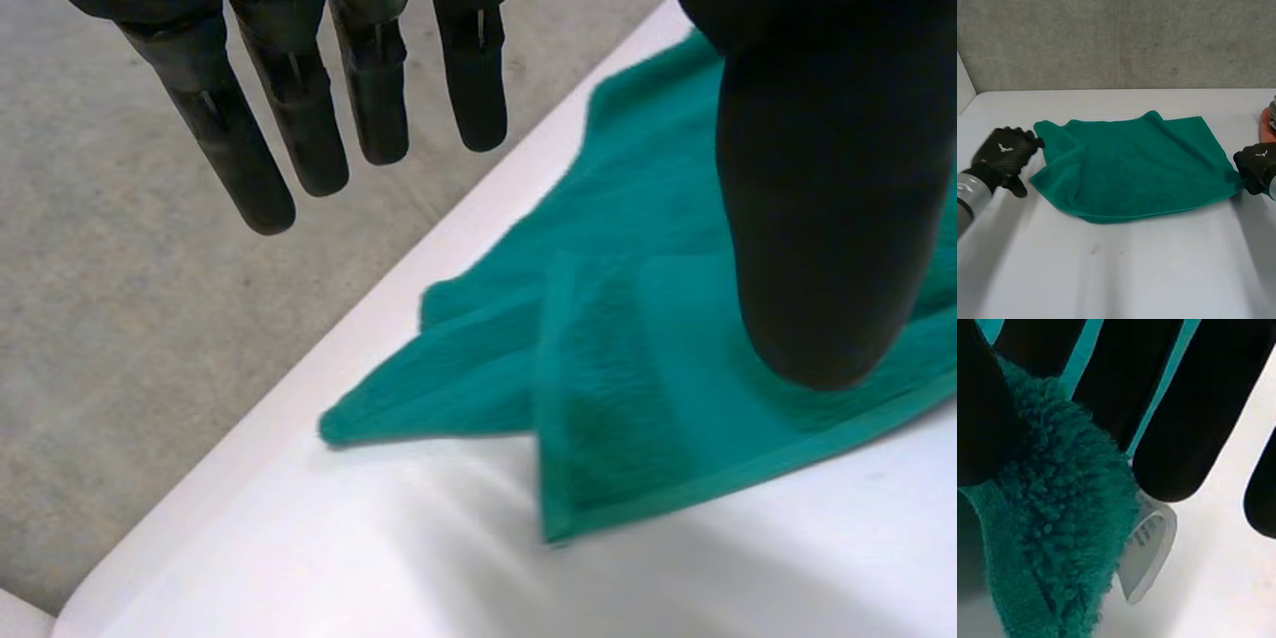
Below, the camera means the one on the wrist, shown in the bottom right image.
Tell me: the spot at pixel (1230, 603) or the spot at pixel (1264, 393), which is nearer the camera?
the spot at pixel (1230, 603)
In this picture, how far from the camera is the spot at pixel (1179, 602)?
approx. 0.227 meters
is the spot at pixel (967, 536) closer than 0.1 meters to the camera
Reply YES or NO.
NO
Which has the larger depth value, the spot at pixel (1161, 575) or the spot at pixel (1236, 563)?
the spot at pixel (1236, 563)
Distance from the spot at pixel (1236, 563) to the spot at pixel (1230, 603)?
approx. 0.027 meters
